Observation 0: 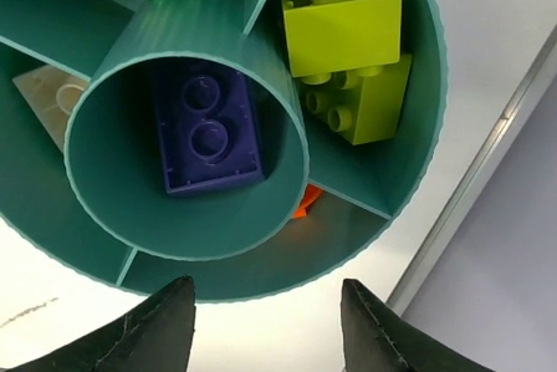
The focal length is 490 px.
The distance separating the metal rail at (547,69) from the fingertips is twenty centimetres.
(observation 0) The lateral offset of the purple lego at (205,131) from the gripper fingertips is two centimetres to the left.
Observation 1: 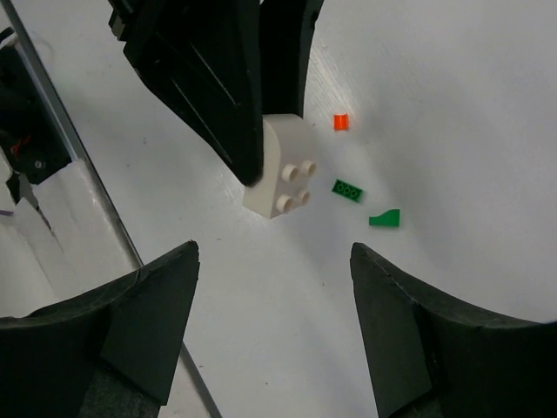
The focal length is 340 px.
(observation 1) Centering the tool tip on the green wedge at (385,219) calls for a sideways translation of eleven centimetres to the right.
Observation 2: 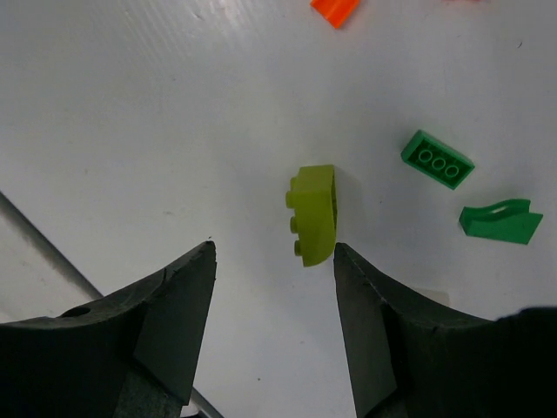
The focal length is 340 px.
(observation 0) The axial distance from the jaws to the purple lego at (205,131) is five centimetres.
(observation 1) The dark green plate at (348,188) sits twenty-four centimetres from the gripper's fingertips.
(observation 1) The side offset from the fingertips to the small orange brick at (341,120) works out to seven centimetres to the right.
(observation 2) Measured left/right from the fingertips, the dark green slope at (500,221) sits twelve centimetres to the right.
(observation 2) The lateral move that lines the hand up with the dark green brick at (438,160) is eight centimetres to the right.
